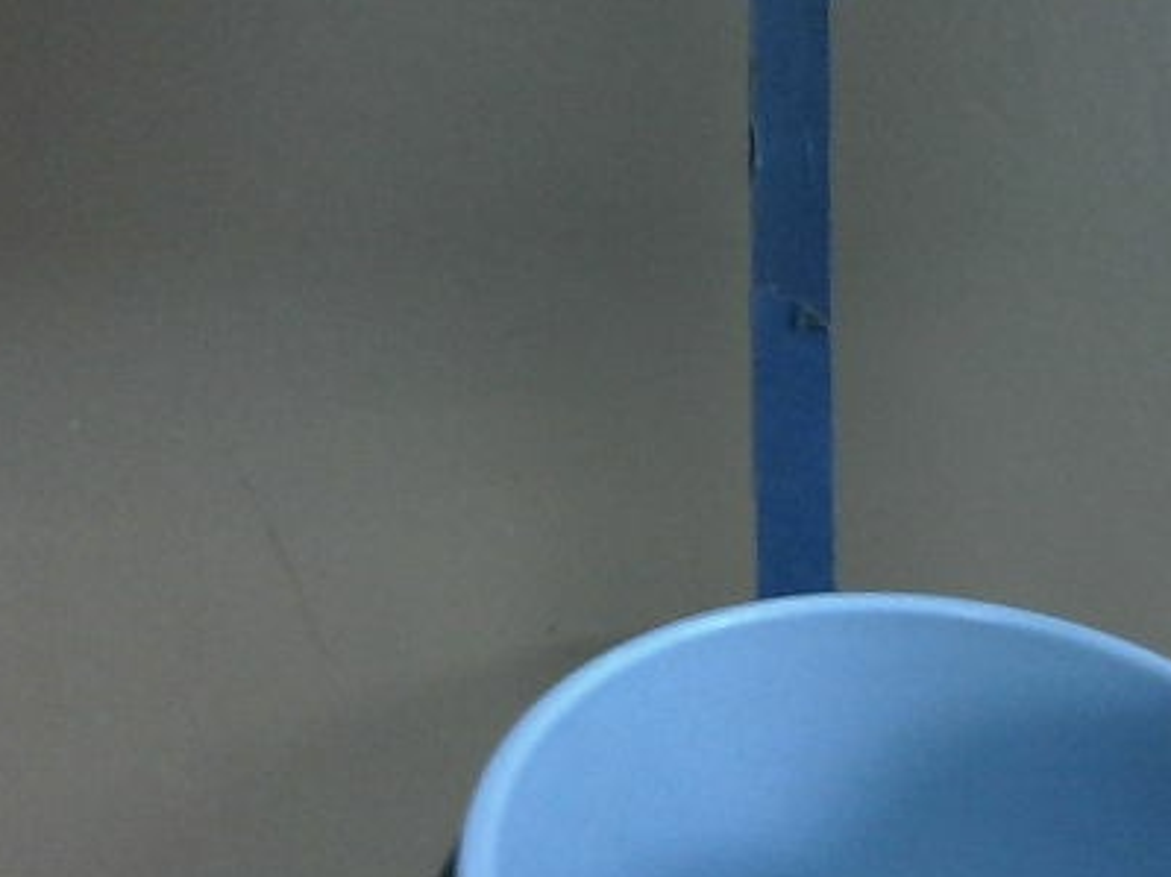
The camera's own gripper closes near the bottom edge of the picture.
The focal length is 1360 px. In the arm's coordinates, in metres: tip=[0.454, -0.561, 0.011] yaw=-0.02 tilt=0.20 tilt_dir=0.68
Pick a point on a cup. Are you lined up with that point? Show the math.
Cup: at (840, 834)
Where the gripper would land: (879, 867)
Error right in the image ≈ -0.008 m
Error up in the image ≈ 0.012 m
Image right, in the arm's axes = (cos(yaw), sin(yaw)) = (cos(-0.02), sin(-0.02)) = (1.000, -0.020)
Image up, in the arm's axes = (-sin(yaw), cos(yaw)) = (0.020, 1.000)
Move = error right · image right + error up · image up = -0.008 · (1.000, -0.020) + 0.012 · (0.020, 1.000) = (-0.008, 0.012) m
Goal = tip + move = (0.454, -0.561) + (-0.008, 0.012) = (0.446, -0.549) m
Length of the move = √((-0.008)² + 0.012²) = 0.014 m
Lined up (within 0.02 m)? 0.014 < 0.02, so yes
